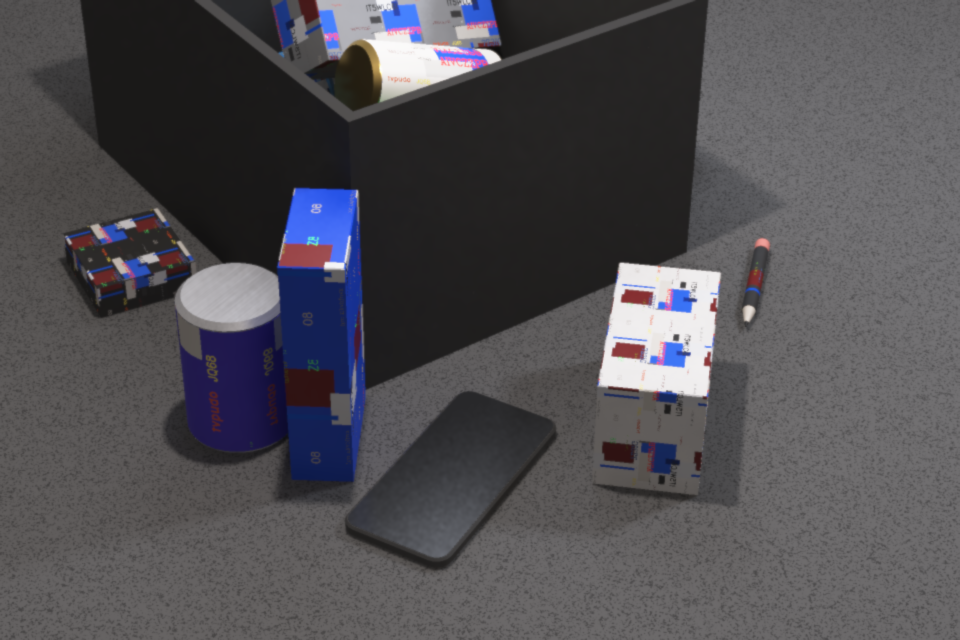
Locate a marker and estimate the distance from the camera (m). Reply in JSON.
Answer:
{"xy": [755, 280], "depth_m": 1.456}

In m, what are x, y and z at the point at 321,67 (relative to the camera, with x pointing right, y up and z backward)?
(-0.121, 0.192, -1.486)

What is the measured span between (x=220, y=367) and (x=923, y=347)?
1.675ft

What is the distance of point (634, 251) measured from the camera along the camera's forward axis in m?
1.47

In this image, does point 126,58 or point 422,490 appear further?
point 126,58

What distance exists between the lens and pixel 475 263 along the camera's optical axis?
136.8 cm

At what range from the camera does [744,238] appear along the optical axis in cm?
152.0

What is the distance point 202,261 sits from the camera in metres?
1.49

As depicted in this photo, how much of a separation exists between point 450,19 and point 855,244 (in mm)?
363

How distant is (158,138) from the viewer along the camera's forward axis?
4.948 ft

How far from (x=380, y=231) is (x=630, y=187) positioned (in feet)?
0.73

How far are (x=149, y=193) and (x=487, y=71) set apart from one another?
0.39 meters

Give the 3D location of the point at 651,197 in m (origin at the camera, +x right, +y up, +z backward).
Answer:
(0.127, 0.091, -1.447)

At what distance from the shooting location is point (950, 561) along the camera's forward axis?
1.23 meters

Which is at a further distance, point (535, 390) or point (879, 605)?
point (535, 390)

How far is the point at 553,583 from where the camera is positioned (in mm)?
1215

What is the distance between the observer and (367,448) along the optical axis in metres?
1.32

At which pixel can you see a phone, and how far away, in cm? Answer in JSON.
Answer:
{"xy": [450, 479], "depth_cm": 127.9}

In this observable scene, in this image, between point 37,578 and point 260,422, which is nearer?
point 37,578
